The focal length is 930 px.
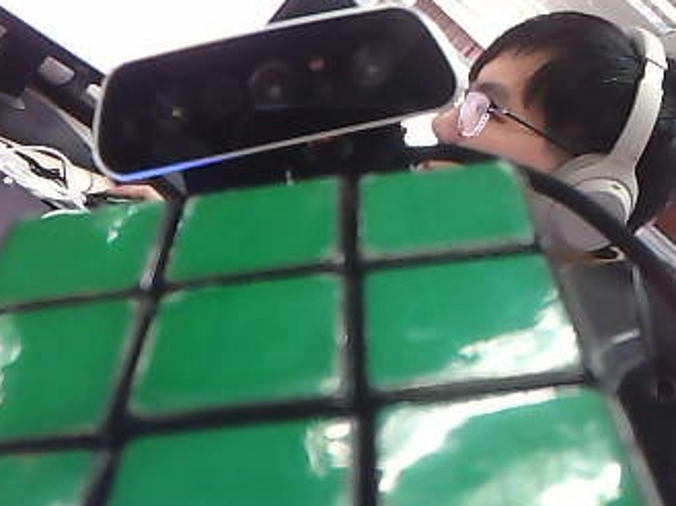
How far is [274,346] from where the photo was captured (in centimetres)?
8.2

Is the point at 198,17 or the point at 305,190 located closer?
the point at 305,190

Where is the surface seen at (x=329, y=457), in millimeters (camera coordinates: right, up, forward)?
(-1, -15, 70)

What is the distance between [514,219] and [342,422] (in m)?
0.032

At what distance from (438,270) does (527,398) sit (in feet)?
0.063

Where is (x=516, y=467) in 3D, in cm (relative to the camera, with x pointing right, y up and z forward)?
(1.3, -1.5, 6.6)

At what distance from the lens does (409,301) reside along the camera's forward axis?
84 millimetres

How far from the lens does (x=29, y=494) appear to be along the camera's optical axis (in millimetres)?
72

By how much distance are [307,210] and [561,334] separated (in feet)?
0.111

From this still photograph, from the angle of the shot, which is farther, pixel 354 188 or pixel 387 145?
pixel 387 145

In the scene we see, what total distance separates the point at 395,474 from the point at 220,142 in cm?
12.2

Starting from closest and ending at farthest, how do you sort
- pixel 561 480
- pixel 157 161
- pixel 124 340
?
pixel 561 480 < pixel 124 340 < pixel 157 161

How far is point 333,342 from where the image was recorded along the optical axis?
8.1 cm

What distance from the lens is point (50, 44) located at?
3.857ft

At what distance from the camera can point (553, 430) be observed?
0.068m

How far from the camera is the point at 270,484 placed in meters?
0.068

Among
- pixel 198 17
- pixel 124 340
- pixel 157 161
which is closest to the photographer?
pixel 124 340

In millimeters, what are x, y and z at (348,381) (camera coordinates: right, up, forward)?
(1, -10, 76)

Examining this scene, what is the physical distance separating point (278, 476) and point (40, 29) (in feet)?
3.851

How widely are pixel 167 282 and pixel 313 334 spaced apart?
19 millimetres

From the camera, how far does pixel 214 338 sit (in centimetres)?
8.4

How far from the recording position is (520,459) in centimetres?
6.7
